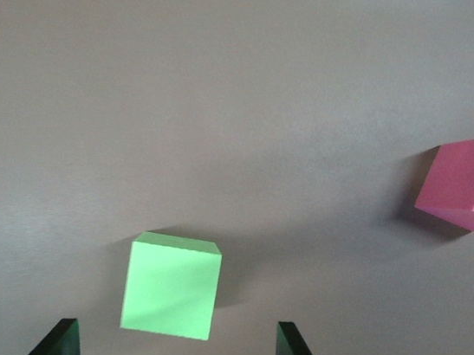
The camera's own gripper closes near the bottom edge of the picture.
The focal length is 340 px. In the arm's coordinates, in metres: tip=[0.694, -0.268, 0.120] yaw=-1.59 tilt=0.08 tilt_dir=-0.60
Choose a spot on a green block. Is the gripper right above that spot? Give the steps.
Green block: at (174, 270)
Going straight down, the gripper lands at: (180, 301)
Error right in the image ≈ -0.003 m
Error up in the image ≈ 0.021 m
Image right, in the arm's axes = (cos(yaw), sin(yaw)) = (cos(-1.59), sin(-1.59)) = (-0.019, -1.000)
Image up, in the arm's axes = (-sin(yaw), cos(yaw)) = (1.000, -0.019)
Move = error right · image right + error up · image up = -0.003 · (-0.019, -1.000) + 0.021 · (1.000, -0.019) = (0.021, 0.003) m
New position = tip + move = (0.694, -0.268) + (0.021, 0.003) = (0.715, -0.265) m
Distance to move = √(0.021² + 0.003²) = 0.021 m
Lined up (within 0.02 m)? 0.021 ≥ 0.02, so no
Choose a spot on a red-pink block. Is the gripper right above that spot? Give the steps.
Red-pink block: at (445, 196)
Going straight down, the gripper lands at: (180, 301)
Error right in the image ≈ 0.211 m
Error up in the image ≈ 0.069 m
Image right, in the arm's axes = (cos(yaw), sin(yaw)) = (cos(-1.59), sin(-1.59)) = (-0.019, -1.000)
Image up, in the arm's axes = (-sin(yaw), cos(yaw)) = (1.000, -0.019)
Move = error right · image right + error up · image up = 0.211 · (-0.019, -1.000) + 0.069 · (1.000, -0.019) = (0.065, -0.212) m
New position = tip + move = (0.694, -0.268) + (0.065, -0.212) = (0.759, -0.480) m
Distance to move = √(0.065² + (-0.212)²) = 0.222 m
Lined up (within 0.02 m)? 0.222 ≥ 0.02, so no
